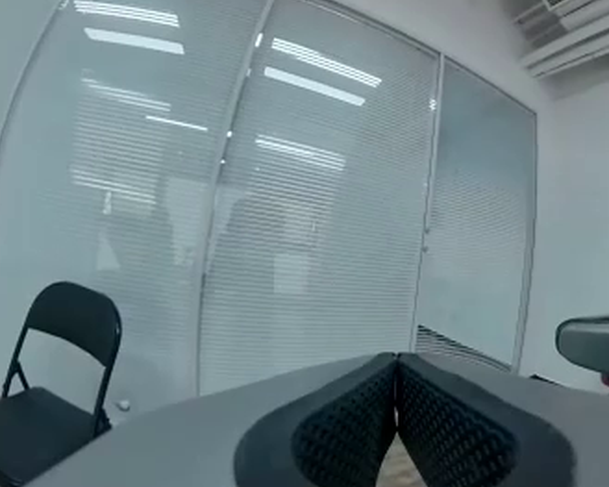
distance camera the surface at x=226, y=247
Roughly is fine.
1.3 metres.
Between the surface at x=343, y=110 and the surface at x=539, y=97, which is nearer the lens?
The surface at x=343, y=110.
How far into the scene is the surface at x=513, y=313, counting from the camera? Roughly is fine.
1.7 metres.
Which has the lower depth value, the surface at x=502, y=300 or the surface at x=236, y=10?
The surface at x=236, y=10.
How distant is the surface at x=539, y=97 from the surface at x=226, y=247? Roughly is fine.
2.8 metres.
